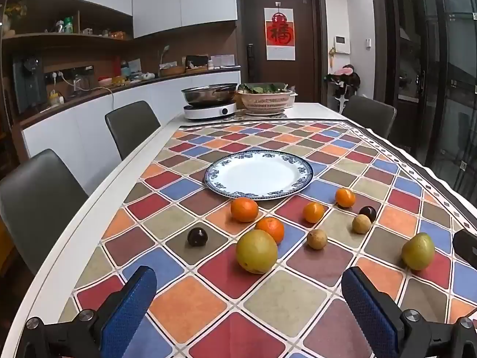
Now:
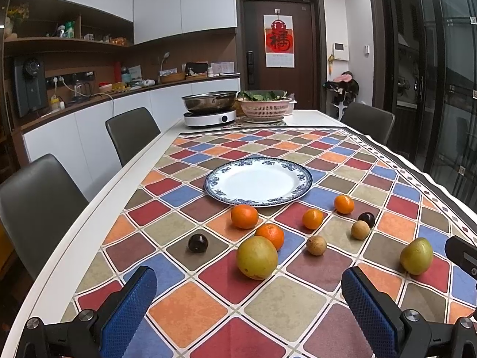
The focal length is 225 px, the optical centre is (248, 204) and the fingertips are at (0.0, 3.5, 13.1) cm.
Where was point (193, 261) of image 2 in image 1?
[192, 255]
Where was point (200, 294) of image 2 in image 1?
[200, 289]
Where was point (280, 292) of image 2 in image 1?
[280, 287]
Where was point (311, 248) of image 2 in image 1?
[311, 242]
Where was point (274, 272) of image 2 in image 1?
[274, 266]
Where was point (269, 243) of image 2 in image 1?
[269, 237]
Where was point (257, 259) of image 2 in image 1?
[256, 253]
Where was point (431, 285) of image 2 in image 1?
[432, 281]
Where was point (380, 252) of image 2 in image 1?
[381, 247]
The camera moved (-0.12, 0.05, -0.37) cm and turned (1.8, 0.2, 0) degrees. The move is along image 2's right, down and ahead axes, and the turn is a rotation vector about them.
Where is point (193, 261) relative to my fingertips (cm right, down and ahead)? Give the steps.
Same point in image 1: (192, 255)
Lens distortion: small
With the camera's turn undone = (192, 255) rotated by (-1.8, -0.2, 0) degrees = (191, 263)
Parallax in x = 191 - 193 = -2 px, too small to triangulate
Depth: about 28.6 cm
Right of the camera: about -7.4 cm
Down from the camera: about 7.5 cm
Offset = (right, down, depth) - fingertips = (-7.4, 7.5, 28.6) - (0.0, 3.5, 13.1) = (-7.4, 4.0, 15.5) cm
Between the fingers? no
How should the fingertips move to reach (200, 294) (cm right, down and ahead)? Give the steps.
Same point in image 1: (200, 289)
Lens distortion: small
With the camera's turn undone = (200, 289) rotated by (-1.8, -0.2, 0) degrees = (199, 297)
Parallax in y = 297 - 294 = 3 px, too small to triangulate
Depth: about 23.9 cm
Right of the camera: about -5.5 cm
Down from the camera: about 10.3 cm
Offset = (right, down, depth) - fingertips = (-5.5, 10.3, 23.9) - (0.0, 3.5, 13.1) = (-5.5, 6.8, 10.8) cm
Between the fingers? no
